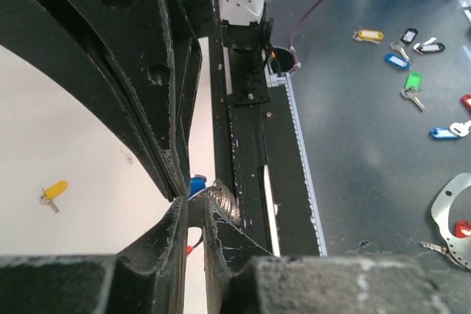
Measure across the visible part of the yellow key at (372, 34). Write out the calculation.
Real span: about 5.1 cm
Endpoints: (358, 33), (383, 36)
Apparent span = sqrt((383 - 358)^2 + (36 - 33)^2) = 25 px
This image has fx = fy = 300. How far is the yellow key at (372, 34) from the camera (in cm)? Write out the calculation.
Depth = focal length * real span / apparent span = 300 * 5.1 / 25 = 61.2 cm
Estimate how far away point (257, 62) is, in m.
0.590
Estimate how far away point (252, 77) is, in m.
0.608
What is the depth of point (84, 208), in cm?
54.7
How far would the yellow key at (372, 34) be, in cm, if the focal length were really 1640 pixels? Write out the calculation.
Depth = focal length * real span / apparent span = 1640 * 5.1 / 25 = 334.6 cm
